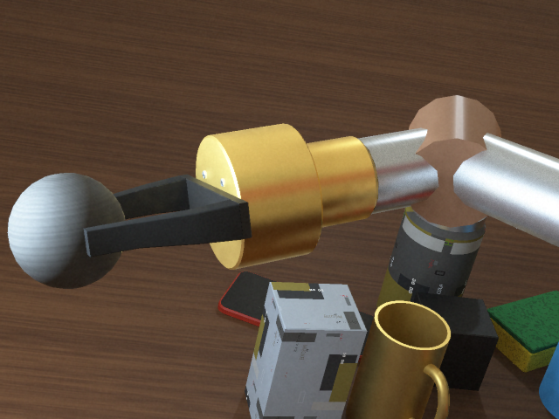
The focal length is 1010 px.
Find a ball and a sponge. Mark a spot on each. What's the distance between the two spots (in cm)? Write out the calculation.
Ball: at (60, 230), depth: about 54.7 cm
Sponge: at (527, 330), depth: about 104.6 cm
Difference across the image: about 39.4 cm
Depth difference = 104.6 - 54.7 = 49.9 cm
Distance = sqrt(difference across the image^2 + depth difference^2) = sqrt(39.4^2 + 49.9^2) = 63.6 cm
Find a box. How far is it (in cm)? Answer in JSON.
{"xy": [305, 352], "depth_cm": 83.1}
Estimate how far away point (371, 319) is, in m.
1.052
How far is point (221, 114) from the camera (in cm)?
141.3
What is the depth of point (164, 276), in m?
1.060
